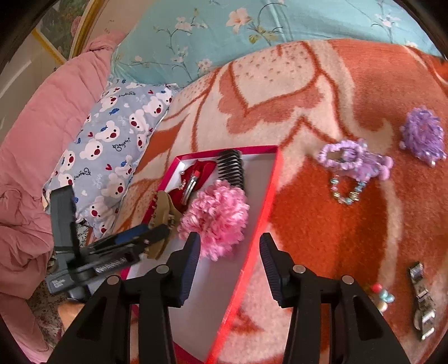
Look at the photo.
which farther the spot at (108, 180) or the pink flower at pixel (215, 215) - the spot at (108, 180)
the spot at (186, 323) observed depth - 0.171 m
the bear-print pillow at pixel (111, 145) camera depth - 0.390 m
